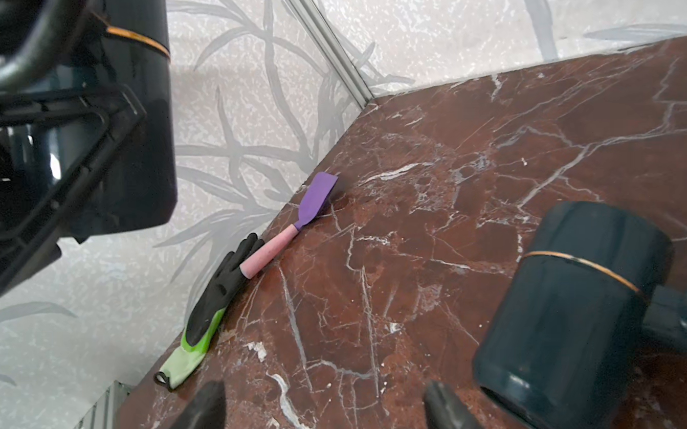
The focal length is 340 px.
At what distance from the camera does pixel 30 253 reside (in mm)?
113

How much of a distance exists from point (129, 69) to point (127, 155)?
0.034 meters

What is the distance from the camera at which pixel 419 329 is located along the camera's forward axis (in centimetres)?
30.8

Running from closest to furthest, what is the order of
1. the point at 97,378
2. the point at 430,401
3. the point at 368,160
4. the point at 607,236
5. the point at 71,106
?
the point at 430,401 → the point at 71,106 → the point at 607,236 → the point at 368,160 → the point at 97,378

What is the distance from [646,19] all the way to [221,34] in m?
0.608

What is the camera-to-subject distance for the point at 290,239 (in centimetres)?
53.8

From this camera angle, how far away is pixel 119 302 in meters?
0.597

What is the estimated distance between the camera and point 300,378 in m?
0.353

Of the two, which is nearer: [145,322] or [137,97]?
[137,97]

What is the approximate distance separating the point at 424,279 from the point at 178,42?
0.558 m

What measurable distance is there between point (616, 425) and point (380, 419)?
14.7cm

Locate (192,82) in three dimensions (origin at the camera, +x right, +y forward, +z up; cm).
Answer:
(-27.7, 60.1, 22.5)

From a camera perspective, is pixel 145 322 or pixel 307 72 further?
pixel 307 72

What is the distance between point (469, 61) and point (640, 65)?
0.240 metres

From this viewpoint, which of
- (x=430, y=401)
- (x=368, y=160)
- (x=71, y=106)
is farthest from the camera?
(x=368, y=160)

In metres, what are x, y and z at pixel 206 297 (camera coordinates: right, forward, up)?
(-0.219, 0.539, -0.123)

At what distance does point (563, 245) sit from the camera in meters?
0.209

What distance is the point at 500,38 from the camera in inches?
19.38

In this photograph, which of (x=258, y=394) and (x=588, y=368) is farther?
(x=258, y=394)

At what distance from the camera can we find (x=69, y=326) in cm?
56.1

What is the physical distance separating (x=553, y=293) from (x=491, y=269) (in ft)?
0.346

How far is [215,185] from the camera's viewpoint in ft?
2.136

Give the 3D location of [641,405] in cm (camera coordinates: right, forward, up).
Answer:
(15.9, 20.0, -9.5)
